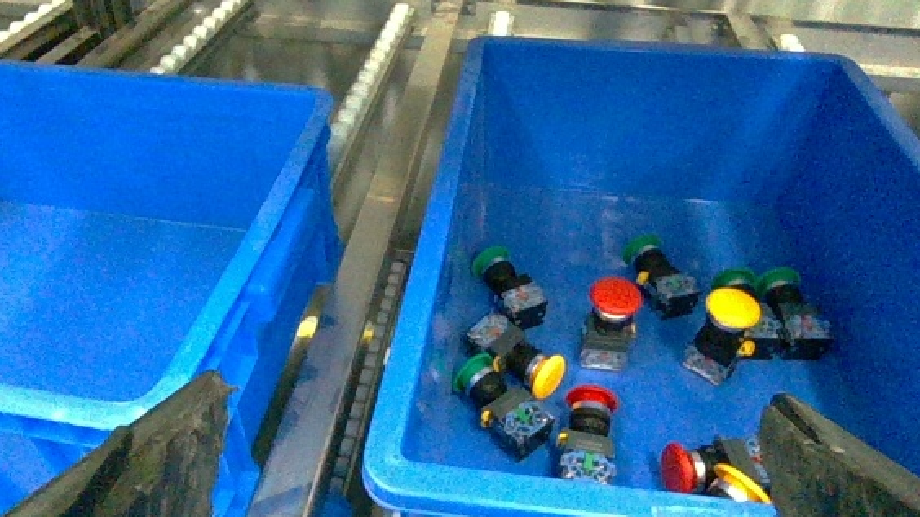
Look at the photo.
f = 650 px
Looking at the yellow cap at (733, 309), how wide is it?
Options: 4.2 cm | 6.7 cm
4.2 cm
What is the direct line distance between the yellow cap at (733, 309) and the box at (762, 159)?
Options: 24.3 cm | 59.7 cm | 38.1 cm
24.3 cm
